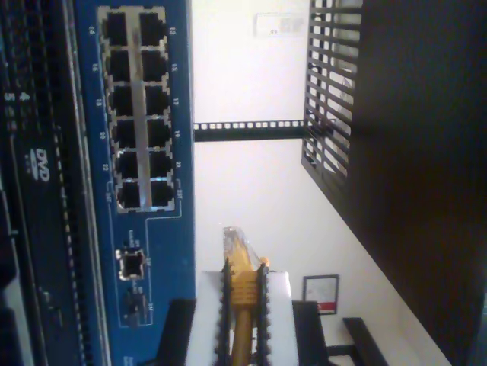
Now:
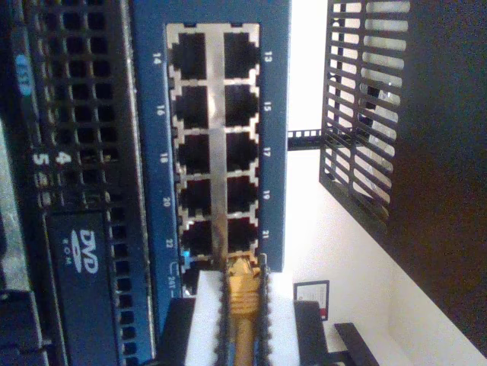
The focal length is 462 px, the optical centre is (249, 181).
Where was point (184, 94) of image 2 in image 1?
[112, 56]
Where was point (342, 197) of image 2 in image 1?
[316, 176]
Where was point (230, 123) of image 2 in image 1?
[146, 79]
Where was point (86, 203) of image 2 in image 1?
[40, 130]
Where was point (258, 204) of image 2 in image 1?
[172, 141]
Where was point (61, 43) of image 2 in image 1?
[21, 17]
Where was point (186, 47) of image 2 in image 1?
[112, 23]
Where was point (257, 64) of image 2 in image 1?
[165, 36]
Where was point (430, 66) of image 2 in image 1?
[374, 53]
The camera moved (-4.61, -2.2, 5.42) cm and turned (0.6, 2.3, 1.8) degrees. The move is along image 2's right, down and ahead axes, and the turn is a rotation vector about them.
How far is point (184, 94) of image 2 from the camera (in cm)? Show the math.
Same point in image 1: (112, 56)
Lens distortion: small
With the camera's turn undone = (112, 56) rotated by (-0.6, -2.3, -1.8) degrees = (88, 64)
Parallax in x = 88 - 184 = -96 px
Pixels from centre = 88 - 249 = -161 px
Depth = (focal length * move right - pixels from centre * move ahead) / parallax = (462 * (-4.61) - (-161) * 5.42) / (-96) = (-2129.82 - (-872.62)) / (-96) = -1257.2 / (-96) = 13.1 cm
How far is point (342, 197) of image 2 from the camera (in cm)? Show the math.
Same point in image 1: (316, 176)
Lens distortion: small
With the camera's turn undone = (316, 176) rotated by (-0.6, -2.3, -1.8) degrees = (297, 179)
Parallax in x = 297 - 342 = -45 px
Pixels from centre = 297 - 249 = 48 px
Depth = (focal length * move right - pixels from centre * move ahead) / parallax = (462 * (-4.61) - 48 * 5.42) / (-45) = (-2129.82 - 260.16) / (-45) = -2389.98 / (-45) = 53.1 cm
